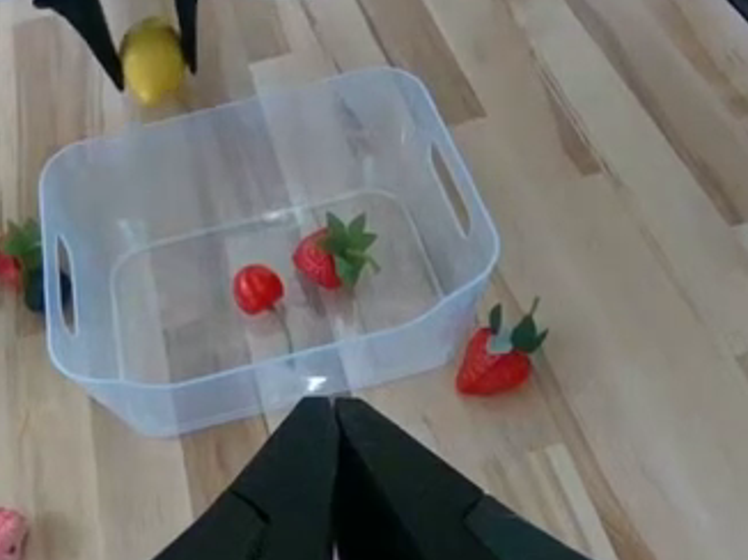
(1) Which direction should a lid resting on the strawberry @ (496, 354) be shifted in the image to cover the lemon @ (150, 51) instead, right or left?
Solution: Left
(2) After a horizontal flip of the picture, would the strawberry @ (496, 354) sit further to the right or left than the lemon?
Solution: Left
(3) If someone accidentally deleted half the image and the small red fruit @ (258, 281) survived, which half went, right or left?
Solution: Right
